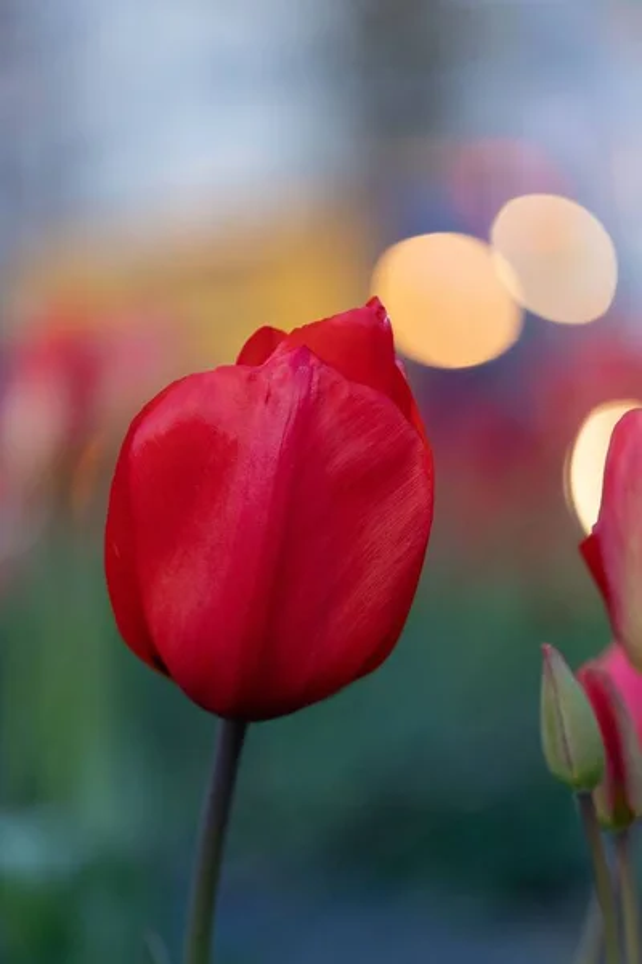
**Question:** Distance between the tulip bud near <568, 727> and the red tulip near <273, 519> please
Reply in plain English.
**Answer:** I get 61 millimetres.

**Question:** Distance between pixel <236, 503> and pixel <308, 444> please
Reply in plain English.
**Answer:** I get 15 millimetres.

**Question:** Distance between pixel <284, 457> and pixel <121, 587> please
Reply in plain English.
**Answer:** I get 36 millimetres.

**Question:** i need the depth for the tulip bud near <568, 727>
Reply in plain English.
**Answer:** I'd estimate 291 millimetres.

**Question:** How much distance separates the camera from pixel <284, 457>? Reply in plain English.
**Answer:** Maybe 284 millimetres.

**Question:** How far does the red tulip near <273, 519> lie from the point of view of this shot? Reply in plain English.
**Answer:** Maybe 285 millimetres.

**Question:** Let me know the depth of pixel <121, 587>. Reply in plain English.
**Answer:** It's 291 millimetres away.

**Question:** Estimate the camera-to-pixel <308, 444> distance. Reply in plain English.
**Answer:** Somewhere near 285 millimetres.

